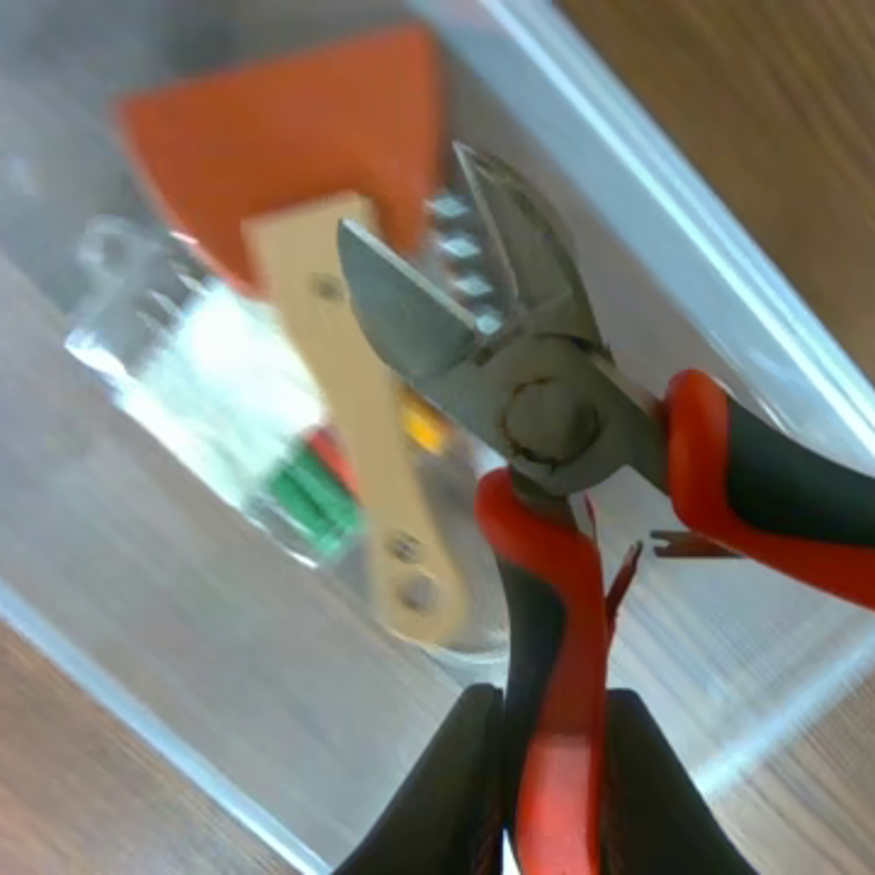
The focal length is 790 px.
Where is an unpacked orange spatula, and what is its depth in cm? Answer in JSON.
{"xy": [285, 147], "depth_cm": 23.3}
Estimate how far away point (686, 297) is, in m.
0.27
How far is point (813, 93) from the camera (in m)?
0.25
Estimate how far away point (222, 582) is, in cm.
29.5
